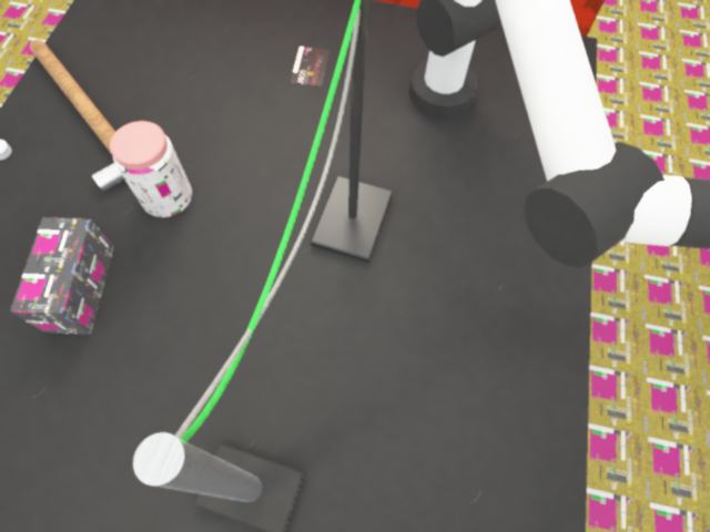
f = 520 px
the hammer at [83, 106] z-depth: 32.2 inches
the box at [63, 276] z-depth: 24.9 inches
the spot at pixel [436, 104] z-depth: 32.6 inches
